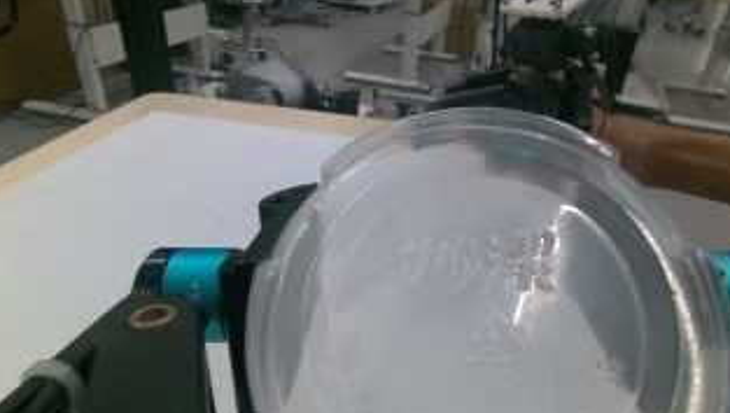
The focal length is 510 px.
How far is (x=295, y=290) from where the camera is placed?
7.7 cm

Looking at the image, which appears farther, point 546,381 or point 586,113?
point 586,113

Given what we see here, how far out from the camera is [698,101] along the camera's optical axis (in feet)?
8.752

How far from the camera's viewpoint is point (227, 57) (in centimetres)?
303.6

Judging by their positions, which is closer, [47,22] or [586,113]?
[586,113]

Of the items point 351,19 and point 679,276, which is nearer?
point 679,276

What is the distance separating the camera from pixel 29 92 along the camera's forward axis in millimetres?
2383

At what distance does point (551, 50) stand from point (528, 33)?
21mm

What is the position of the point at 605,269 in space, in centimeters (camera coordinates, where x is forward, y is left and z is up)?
(7.2, -3.5, -0.9)

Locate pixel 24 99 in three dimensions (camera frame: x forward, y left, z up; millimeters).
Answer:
(2370, 1512, 476)

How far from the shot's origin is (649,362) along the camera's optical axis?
67mm

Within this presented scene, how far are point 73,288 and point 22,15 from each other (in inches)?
96.82

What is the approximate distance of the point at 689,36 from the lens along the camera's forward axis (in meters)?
3.604

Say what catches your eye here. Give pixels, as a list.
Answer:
- clear plastic cup [490, 316]

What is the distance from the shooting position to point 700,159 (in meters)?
0.369

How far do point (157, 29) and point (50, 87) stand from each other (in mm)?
1461

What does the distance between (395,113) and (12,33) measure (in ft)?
5.441

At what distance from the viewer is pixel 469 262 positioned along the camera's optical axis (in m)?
0.077
